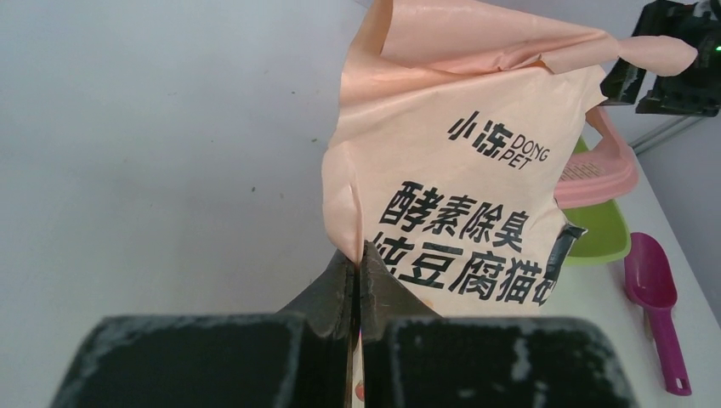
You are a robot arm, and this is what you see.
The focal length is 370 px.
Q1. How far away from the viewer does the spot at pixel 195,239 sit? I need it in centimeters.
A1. Depth: 31.0 cm.

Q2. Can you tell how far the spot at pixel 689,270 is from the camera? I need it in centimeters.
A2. The spot at pixel 689,270 sits about 70.2 cm away.

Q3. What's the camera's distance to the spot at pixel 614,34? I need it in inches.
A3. Around 26.4 in.

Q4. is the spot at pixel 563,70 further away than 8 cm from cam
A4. Yes.

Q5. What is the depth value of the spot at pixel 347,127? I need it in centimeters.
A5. 11.6 cm from the camera.

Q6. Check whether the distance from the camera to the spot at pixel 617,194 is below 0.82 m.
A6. Yes.

